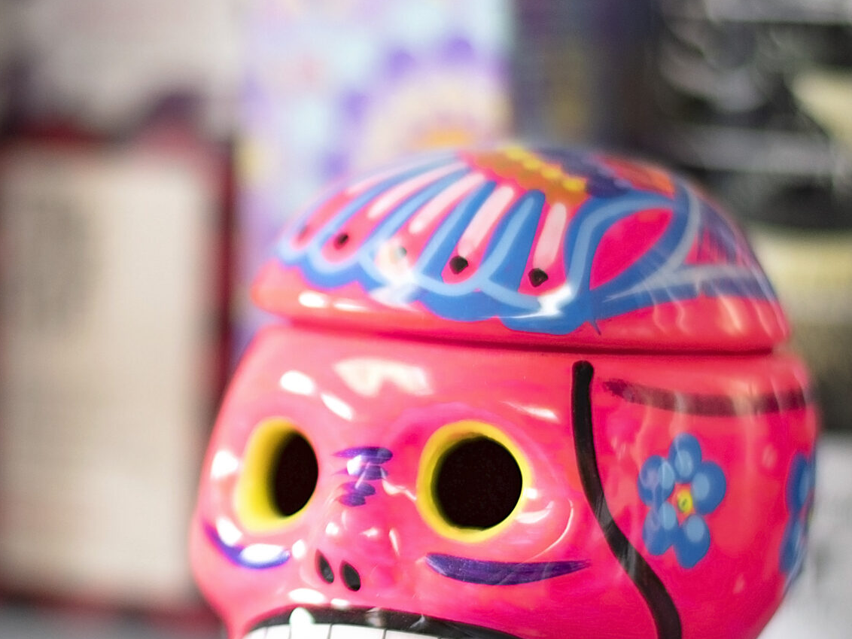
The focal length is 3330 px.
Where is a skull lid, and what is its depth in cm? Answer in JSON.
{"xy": [524, 257], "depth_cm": 49.9}
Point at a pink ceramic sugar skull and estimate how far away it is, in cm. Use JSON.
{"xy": [499, 499], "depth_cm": 50.8}
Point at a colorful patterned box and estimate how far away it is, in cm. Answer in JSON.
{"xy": [430, 12], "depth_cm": 61.9}
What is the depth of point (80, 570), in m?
0.673
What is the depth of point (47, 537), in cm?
67.8
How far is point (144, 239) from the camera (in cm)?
66.2
